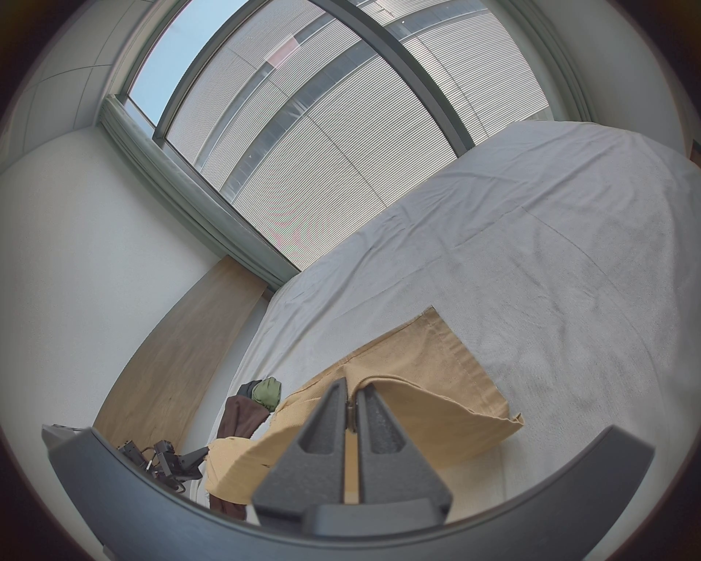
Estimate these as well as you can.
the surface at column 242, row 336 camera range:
104 cm.
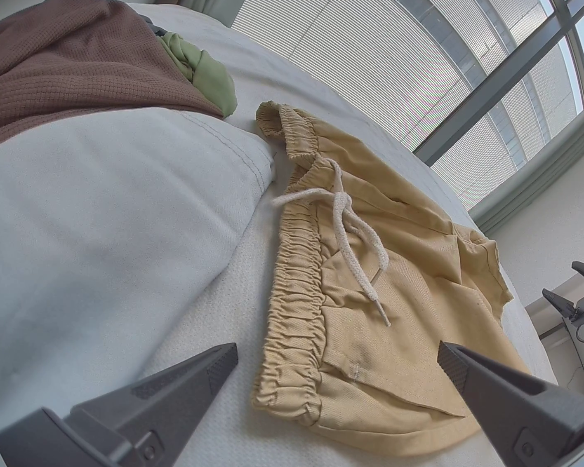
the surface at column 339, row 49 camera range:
83 cm.
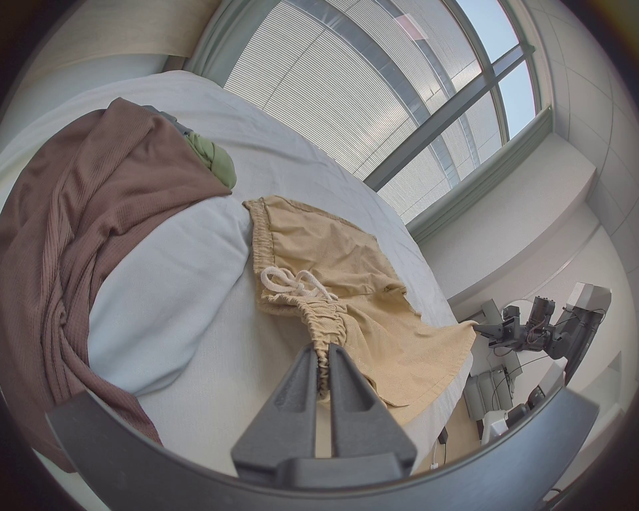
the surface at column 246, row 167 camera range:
33 cm.
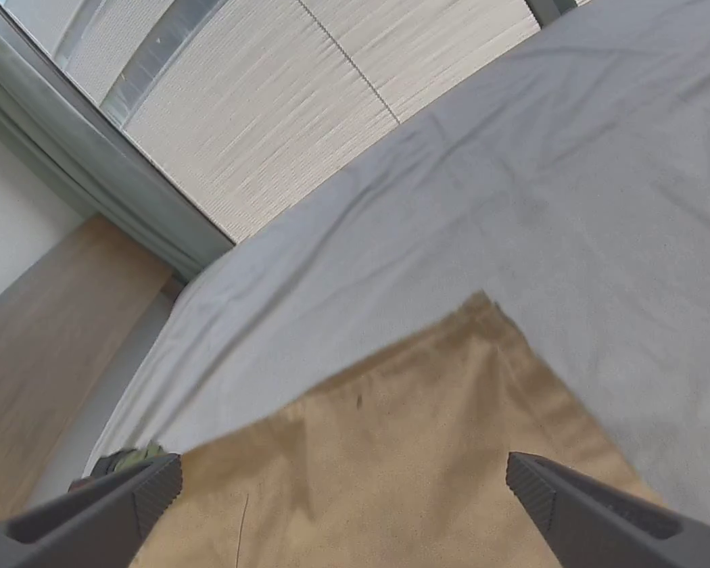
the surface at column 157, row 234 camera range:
118 cm.
